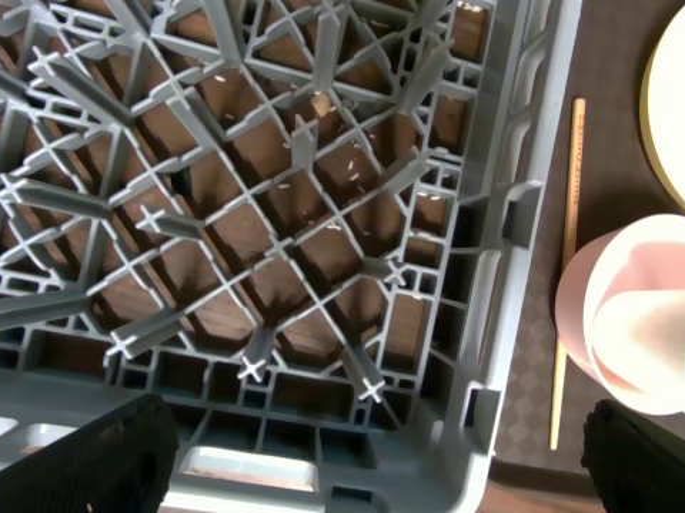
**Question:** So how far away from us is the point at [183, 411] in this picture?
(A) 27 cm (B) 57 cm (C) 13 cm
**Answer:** A

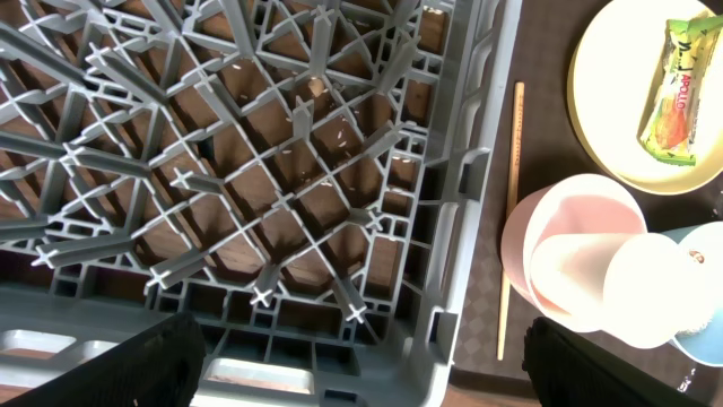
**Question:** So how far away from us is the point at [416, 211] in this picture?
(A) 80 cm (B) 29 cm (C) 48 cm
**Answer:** B

